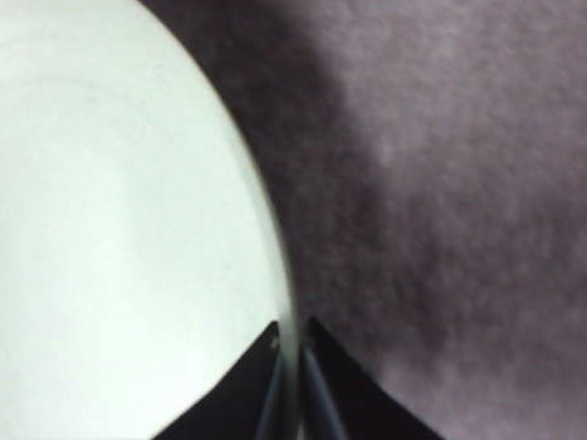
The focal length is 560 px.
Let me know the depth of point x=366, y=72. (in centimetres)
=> 13.5
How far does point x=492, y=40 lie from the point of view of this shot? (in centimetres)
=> 12.1
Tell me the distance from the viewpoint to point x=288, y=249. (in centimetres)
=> 14.7
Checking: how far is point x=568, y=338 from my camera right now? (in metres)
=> 0.118
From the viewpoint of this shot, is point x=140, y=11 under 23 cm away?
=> Yep
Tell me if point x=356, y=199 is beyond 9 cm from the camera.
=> Yep
